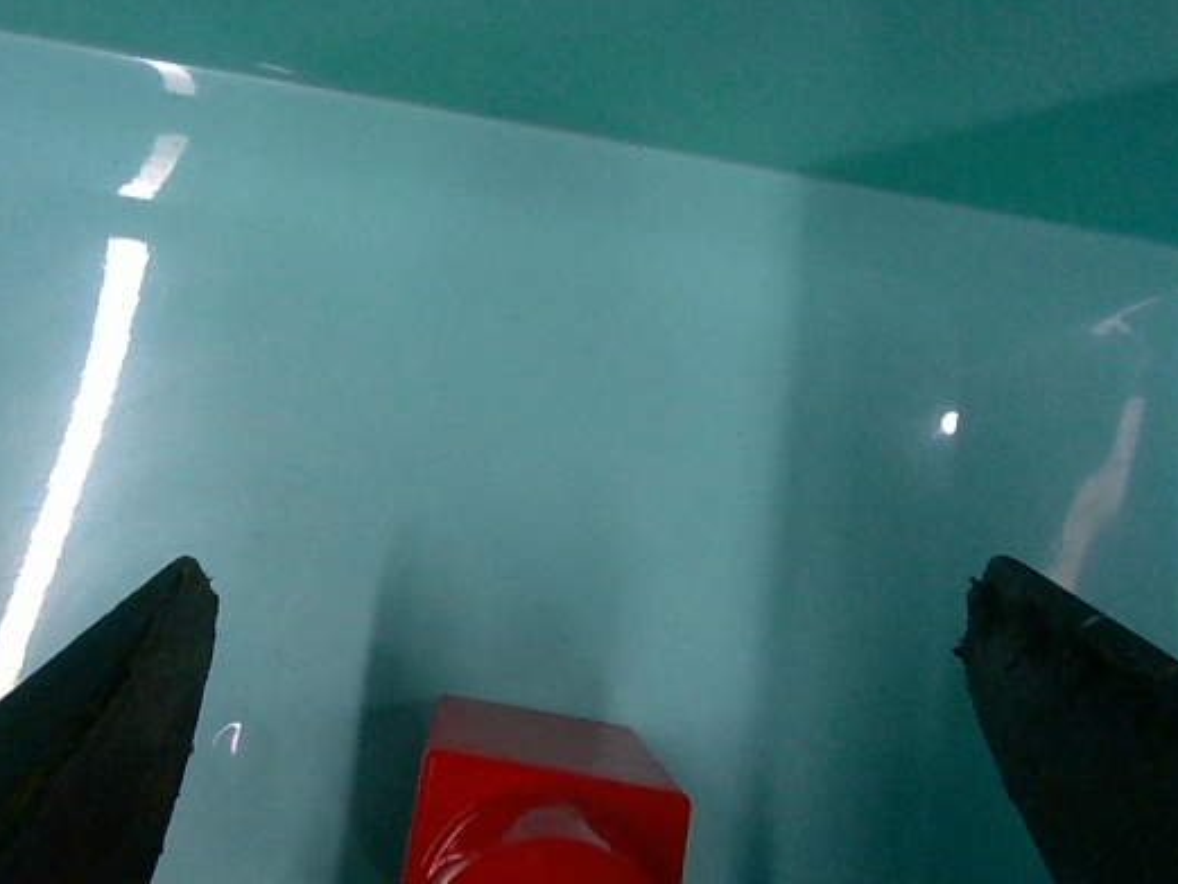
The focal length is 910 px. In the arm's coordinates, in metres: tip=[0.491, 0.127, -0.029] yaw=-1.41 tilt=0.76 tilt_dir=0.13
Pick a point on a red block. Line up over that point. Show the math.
Red block: pixel (546, 794)
Going straight down, the gripper lands at: (551, 572)
Offset right in the image ≈ -0.003 m
Offset up in the image ≈ -0.024 m
Image right, in the arm's axes = (cos(yaw), sin(yaw)) = (cos(-1.41), sin(-1.41)) = (0.160, -0.987)
Image up, in the arm's axes = (-sin(yaw), cos(yaw)) = (0.987, 0.160)
Move = offset right * image right + offset up * image up = -0.003 * (0.160, -0.987) + (-0.024) * (0.987, 0.160) = (-0.024, -0.001) m
Goal = tip + move = (0.491, 0.127) + (-0.024, -0.001) = (0.467, 0.126) m
Length of the move = sqrt((-0.024)^2 + (-0.001)^2) = 0.024 m
Already lined up (within 0.02 m)? 0.024 >= 0.02, so no
